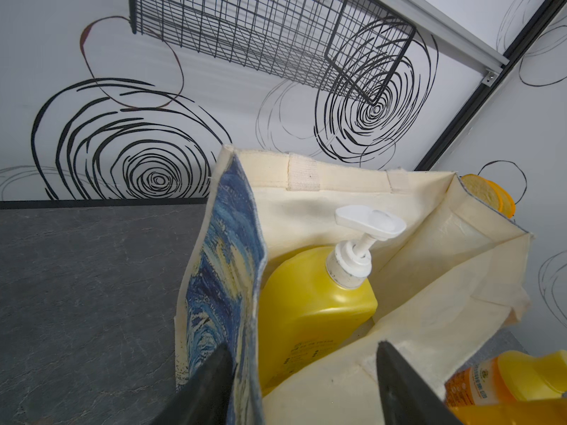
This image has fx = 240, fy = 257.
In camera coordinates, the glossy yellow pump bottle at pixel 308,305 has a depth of 7.7 inches.
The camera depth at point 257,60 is 15.9 inches.
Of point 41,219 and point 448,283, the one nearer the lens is point 448,283.
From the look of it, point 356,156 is 25.5 inches from the camera.
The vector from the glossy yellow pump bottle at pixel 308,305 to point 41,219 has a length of 17.3 inches.
